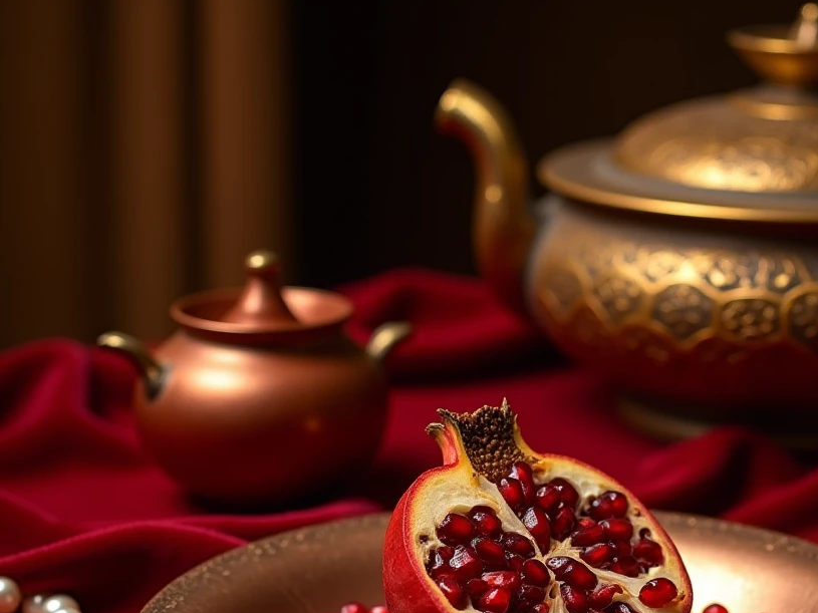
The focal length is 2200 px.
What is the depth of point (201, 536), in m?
0.759
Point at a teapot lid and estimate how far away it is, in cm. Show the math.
Location: (262, 307)
Edge pixels: (172, 309), (350, 307)
Span in the image = √((350 − 172)² + (309 − 307)²) = 178 px
Real span ≈ 6.8 cm
Distance from the camera = focal length × real span ÷ span in the image = 2200 × 6.8 ÷ 178 = 84.0 cm
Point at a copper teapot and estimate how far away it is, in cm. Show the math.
Location: (261, 390)
Edge pixels: (134, 399), (384, 381)
Span in the image = √((384 − 134)² + (399 − 381)²) = 251 px
Real span ≈ 9.5 cm
Distance from the camera = focal length × real span ÷ span in the image = 2200 × 9.5 ÷ 251 = 83.3 cm
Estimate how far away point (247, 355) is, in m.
0.831
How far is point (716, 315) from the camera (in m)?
0.862
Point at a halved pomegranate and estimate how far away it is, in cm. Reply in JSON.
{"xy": [528, 573], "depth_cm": 62.9}
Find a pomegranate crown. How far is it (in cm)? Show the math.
Location: (482, 439)
Edge pixels: (429, 425), (534, 456)
Span in the image = √((534 − 429)² + (456 − 425)²) = 109 px
Real span ≈ 3.3 cm
Distance from the camera = focal length × real span ÷ span in the image = 2200 × 3.3 ÷ 109 = 66.6 cm
